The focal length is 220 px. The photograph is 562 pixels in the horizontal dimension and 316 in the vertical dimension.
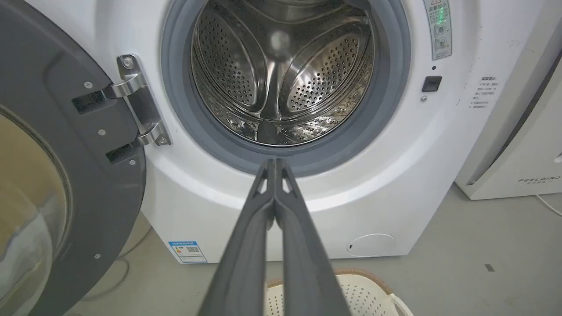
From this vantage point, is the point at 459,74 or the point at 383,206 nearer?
the point at 459,74

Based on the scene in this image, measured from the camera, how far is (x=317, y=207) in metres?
0.437

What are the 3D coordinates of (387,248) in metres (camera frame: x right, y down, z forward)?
(0.274, 0.239, 0.533)

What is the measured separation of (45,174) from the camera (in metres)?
0.233

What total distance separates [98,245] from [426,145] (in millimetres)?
529

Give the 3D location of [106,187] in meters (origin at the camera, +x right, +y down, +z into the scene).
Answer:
(-0.233, 0.048, 0.289)

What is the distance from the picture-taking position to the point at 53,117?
0.736 ft

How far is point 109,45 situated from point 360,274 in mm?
548

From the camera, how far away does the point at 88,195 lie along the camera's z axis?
0.277 meters

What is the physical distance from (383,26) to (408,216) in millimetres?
380

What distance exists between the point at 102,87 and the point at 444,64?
0.435 metres

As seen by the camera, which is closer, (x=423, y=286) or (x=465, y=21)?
(x=465, y=21)

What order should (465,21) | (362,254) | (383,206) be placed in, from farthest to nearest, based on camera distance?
(362,254) → (383,206) → (465,21)

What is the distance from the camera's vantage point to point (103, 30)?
252mm

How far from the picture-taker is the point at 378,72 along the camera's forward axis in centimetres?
32.0

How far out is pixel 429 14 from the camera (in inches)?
9.78

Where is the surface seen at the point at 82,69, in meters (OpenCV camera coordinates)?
(-0.213, -0.092, 0.227)

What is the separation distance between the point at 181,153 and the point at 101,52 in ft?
0.590

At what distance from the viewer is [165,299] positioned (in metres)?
0.538

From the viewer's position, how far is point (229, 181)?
1.363 feet

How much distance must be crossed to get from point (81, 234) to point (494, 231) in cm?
99.0

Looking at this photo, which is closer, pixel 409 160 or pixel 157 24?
pixel 157 24

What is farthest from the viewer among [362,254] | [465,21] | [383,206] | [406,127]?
[362,254]
